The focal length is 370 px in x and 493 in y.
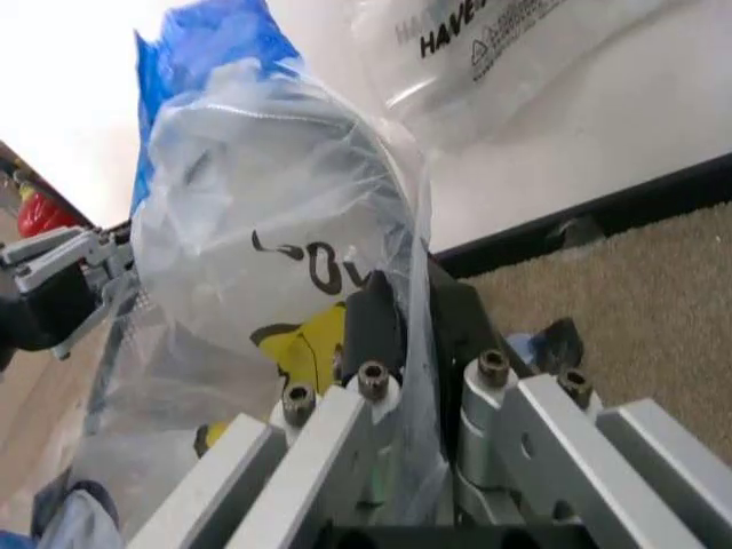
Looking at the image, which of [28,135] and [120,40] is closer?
[120,40]

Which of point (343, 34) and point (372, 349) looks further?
point (343, 34)

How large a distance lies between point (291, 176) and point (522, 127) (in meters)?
0.363

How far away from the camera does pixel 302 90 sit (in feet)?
0.441

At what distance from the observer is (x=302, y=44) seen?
1.371 ft

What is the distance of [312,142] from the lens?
0.455 feet

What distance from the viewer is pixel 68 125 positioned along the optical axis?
0.563 metres

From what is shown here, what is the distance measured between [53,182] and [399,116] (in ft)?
2.101

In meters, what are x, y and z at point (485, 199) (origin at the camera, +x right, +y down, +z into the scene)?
(0.164, -0.079, 0.497)

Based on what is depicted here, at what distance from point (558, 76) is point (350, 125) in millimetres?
343

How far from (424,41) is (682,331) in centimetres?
35.2

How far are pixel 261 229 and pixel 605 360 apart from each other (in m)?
0.426

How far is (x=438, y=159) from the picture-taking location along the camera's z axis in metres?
0.475

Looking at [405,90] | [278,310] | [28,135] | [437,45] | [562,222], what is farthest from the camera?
[28,135]

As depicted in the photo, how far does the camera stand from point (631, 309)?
0.428 m

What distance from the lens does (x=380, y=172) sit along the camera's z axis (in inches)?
5.12

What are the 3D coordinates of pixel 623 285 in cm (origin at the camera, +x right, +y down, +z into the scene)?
(31.4, 0.6, 44.5)

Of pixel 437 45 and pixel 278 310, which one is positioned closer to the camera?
pixel 278 310

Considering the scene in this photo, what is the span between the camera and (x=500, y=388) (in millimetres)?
87

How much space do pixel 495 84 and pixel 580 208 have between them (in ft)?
0.635

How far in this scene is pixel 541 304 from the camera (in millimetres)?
496

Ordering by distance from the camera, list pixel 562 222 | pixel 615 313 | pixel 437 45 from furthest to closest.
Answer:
1. pixel 562 222
2. pixel 615 313
3. pixel 437 45

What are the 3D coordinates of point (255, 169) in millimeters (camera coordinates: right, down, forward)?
(-43, -32, 149)
